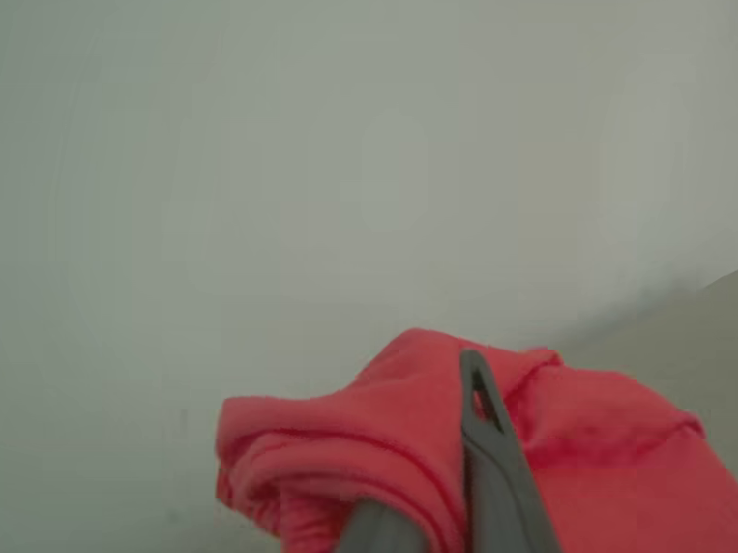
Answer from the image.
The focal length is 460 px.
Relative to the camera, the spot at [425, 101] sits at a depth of 36.7 cm.
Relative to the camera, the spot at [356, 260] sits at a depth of 38.7 cm.
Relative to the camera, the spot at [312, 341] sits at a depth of 39.5 cm.
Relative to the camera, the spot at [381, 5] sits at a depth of 32.9 cm.
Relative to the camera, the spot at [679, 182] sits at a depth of 54.9 cm.
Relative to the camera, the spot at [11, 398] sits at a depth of 31.1 cm.
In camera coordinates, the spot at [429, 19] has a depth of 34.7 cm.
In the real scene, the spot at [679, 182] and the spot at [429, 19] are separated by 41.8 cm, point to point.
